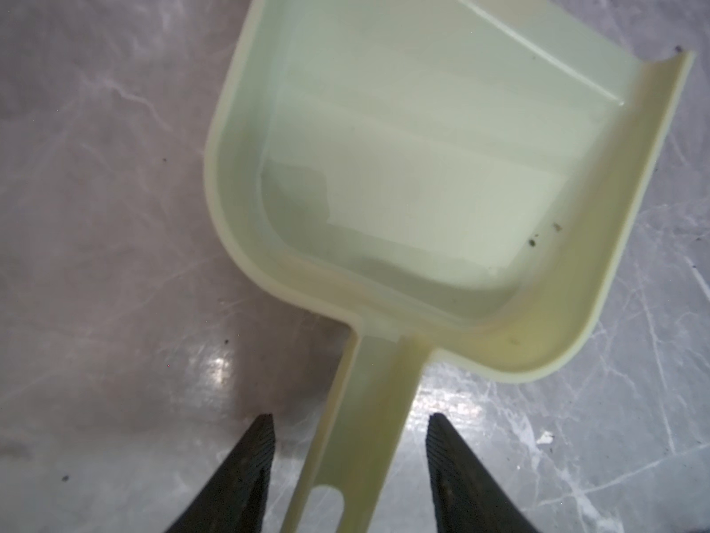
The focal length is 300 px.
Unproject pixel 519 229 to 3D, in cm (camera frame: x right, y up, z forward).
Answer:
(6.1, 1.3, 11.1)

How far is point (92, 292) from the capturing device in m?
0.090

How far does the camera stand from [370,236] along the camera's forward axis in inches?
4.00

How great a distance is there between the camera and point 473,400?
4.71 inches

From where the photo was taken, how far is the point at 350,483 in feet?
0.272

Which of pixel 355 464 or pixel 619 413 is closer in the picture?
pixel 355 464

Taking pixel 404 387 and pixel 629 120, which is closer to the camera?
pixel 404 387

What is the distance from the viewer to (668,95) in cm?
9.9

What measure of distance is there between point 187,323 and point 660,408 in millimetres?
199

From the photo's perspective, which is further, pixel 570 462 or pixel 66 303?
pixel 570 462

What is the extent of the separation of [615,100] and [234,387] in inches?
6.54

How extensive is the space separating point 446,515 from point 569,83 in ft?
0.446

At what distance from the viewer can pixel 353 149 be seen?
9.6 cm

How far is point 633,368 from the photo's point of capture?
0.130 meters

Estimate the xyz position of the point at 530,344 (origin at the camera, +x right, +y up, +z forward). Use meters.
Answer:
(0.058, -0.024, 0.100)

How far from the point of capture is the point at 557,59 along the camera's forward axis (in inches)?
4.04

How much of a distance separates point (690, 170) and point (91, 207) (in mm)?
214
